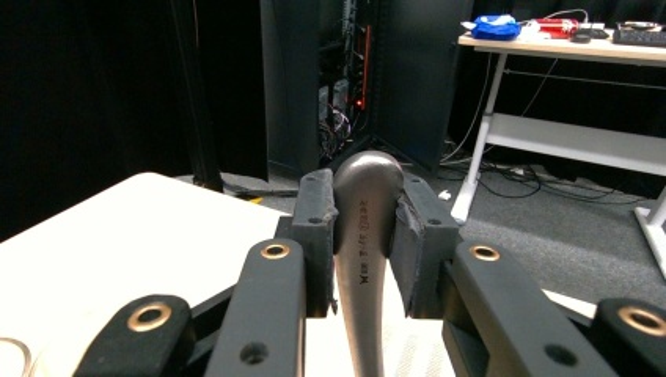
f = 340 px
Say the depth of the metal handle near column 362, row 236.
approx. 0.09 metres

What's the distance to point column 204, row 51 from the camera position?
approx. 1.27 metres

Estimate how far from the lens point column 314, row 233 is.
approx. 0.08 metres

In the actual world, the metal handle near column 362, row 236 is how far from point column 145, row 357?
approx. 0.06 metres

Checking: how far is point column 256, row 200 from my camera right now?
approx. 1.57 metres

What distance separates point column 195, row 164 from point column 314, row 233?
approx. 1.50 metres

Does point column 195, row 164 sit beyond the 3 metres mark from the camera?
no

